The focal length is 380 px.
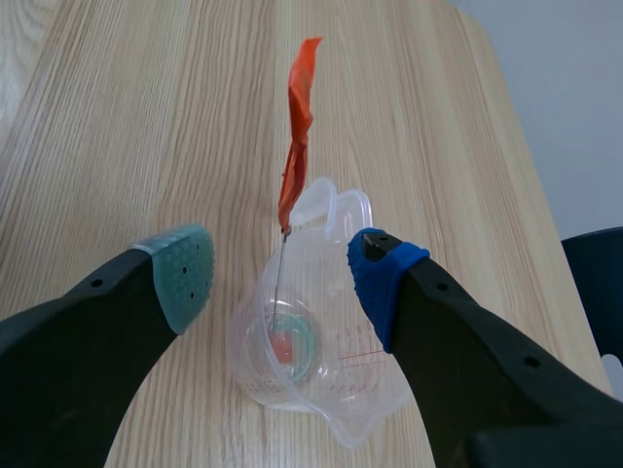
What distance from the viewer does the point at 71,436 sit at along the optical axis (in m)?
0.084

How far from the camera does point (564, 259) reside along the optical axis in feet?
1.551

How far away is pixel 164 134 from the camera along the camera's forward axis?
273 millimetres

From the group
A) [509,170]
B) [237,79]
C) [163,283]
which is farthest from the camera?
[509,170]

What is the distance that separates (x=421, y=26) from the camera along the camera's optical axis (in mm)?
542

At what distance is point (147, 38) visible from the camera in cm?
30.0

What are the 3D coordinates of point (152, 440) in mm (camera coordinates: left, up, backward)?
(86, -108, -196)

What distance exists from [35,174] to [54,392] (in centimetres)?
19.2

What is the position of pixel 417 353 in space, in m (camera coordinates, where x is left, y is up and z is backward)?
(-0.026, -0.032, -0.100)

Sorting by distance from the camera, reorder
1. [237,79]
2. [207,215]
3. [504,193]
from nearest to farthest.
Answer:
[207,215], [237,79], [504,193]

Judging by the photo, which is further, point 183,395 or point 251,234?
point 251,234

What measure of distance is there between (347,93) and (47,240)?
0.298 m

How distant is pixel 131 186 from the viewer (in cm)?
24.5

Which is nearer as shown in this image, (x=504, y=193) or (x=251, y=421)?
(x=251, y=421)

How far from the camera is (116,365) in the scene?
98mm

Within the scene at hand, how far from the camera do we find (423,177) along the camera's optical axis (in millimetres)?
400

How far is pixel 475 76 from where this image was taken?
562 mm

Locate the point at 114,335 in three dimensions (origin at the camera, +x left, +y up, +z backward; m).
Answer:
(0.052, -0.026, -0.096)

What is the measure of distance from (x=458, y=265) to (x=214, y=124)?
258mm

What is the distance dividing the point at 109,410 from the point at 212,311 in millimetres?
143

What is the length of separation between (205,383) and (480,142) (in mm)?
434

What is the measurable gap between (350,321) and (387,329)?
0.166 metres
